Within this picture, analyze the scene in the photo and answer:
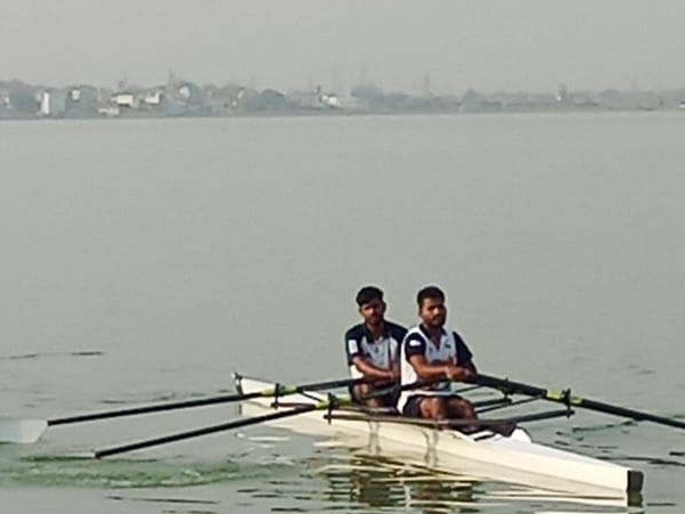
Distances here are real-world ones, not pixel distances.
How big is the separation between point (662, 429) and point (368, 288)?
3340 millimetres

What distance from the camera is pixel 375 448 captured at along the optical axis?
18573 millimetres

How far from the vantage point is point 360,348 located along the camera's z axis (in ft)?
61.0

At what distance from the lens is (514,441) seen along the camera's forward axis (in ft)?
56.4

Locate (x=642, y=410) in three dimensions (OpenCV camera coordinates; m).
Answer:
(2.90, 1.49, 22.06)

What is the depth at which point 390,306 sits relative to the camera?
34122mm

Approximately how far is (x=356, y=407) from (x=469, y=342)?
10158 millimetres

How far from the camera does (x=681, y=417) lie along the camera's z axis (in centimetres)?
2119

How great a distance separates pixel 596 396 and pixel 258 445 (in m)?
4.83

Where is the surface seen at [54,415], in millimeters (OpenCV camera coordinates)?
(-2819, 1551, 22513)

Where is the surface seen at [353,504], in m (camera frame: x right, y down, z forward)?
(0.08, 1.81, 16.74)

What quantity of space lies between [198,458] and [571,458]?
3.78 metres

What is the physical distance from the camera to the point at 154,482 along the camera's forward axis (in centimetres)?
1778

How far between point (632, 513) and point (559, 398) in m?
1.79

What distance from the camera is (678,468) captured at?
1782 cm

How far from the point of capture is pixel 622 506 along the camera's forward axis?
52.2 feet

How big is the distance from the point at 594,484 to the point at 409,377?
7.16 ft

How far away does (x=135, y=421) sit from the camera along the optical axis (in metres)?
21.5
